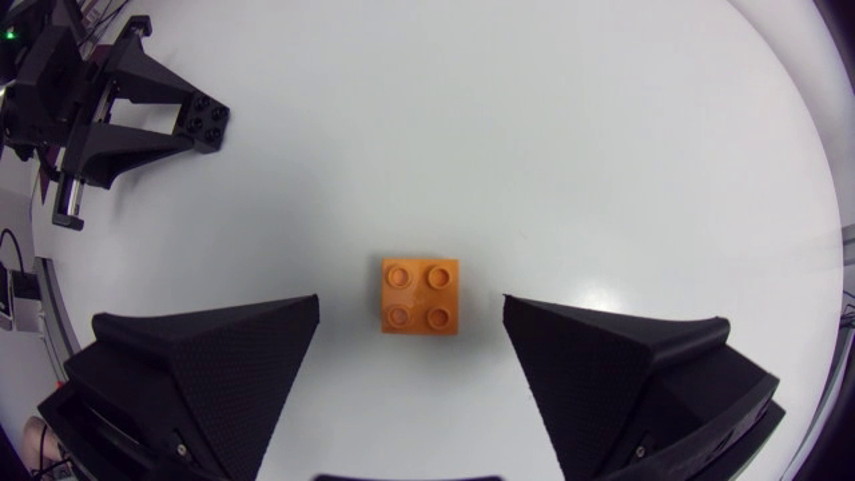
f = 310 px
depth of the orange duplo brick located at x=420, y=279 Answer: 122 millimeters
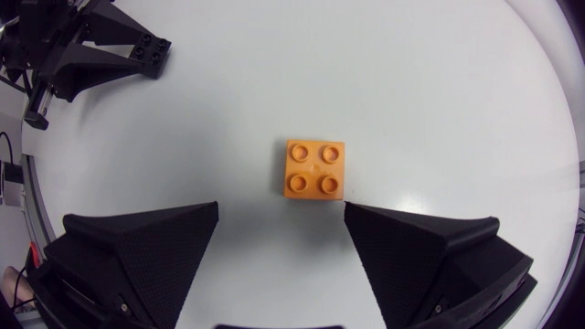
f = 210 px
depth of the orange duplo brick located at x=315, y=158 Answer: 110 millimeters
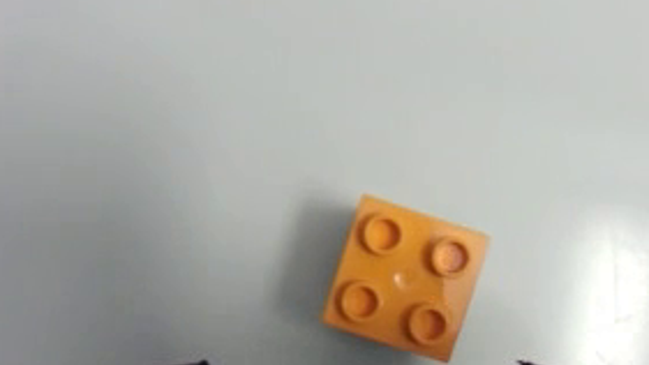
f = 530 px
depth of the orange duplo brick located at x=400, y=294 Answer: 120 millimeters
